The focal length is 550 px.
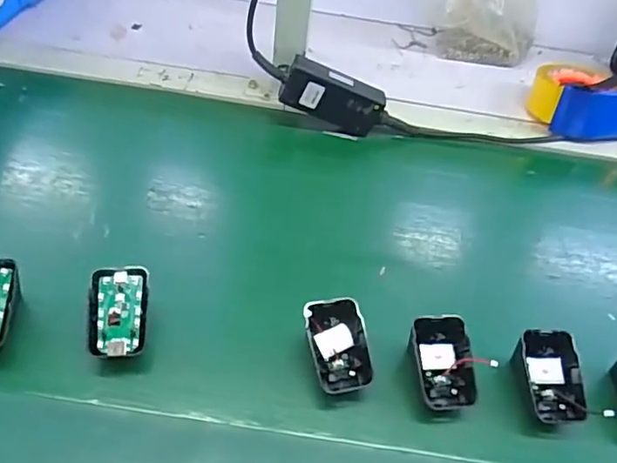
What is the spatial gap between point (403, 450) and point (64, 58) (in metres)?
0.604

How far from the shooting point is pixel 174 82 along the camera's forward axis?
26.80 inches

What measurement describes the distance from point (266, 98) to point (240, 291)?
288mm

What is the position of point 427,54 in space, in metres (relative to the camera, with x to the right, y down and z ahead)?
(0.178, -0.265, 0.816)

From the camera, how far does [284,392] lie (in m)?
0.416

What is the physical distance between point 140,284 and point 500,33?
24.61 inches

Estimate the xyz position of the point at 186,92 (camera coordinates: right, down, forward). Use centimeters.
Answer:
(-15.1, -17.1, 67.2)

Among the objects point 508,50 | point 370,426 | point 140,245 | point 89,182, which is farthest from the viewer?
point 508,50

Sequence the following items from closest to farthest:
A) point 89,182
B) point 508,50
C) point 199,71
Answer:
point 89,182 < point 199,71 < point 508,50

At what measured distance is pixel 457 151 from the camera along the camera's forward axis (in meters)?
0.652

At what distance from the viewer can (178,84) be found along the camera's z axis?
2.233ft

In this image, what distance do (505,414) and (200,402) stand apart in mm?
235

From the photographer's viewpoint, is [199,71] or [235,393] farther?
[199,71]

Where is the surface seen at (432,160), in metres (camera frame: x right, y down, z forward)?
(0.146, -0.084, 0.643)

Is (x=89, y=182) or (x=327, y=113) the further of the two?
(x=327, y=113)

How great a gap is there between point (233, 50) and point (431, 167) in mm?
317

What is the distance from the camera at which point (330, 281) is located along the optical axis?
510 mm

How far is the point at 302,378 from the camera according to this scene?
16.91 inches

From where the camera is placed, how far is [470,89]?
0.728 meters

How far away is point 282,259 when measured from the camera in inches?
20.63

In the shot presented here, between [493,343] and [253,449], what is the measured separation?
0.223m

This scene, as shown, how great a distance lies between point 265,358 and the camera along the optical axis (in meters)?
0.439

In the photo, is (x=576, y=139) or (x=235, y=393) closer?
(x=235, y=393)
